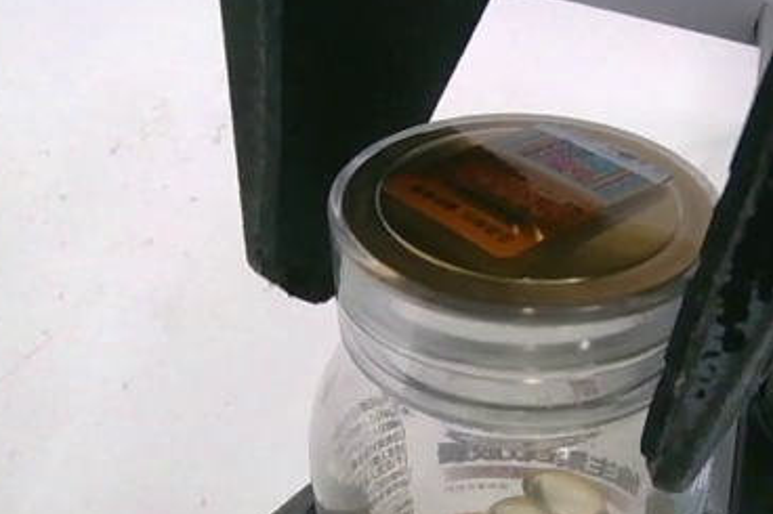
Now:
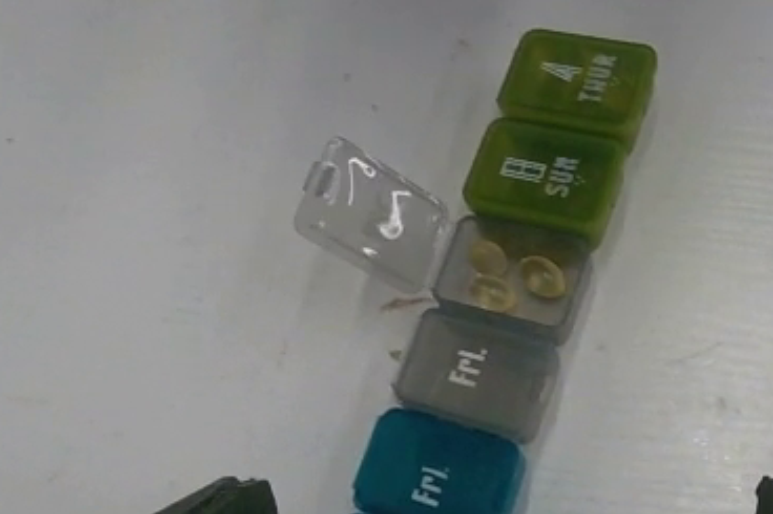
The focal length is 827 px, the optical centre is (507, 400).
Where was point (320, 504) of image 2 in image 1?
out of view
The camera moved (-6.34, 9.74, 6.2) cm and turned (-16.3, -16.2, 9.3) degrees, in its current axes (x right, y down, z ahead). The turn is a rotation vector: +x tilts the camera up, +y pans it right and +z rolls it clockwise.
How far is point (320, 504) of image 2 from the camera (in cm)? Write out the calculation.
Match in image 1: out of view, so can't triangulate
Depth by eye ≈ 23.6 cm
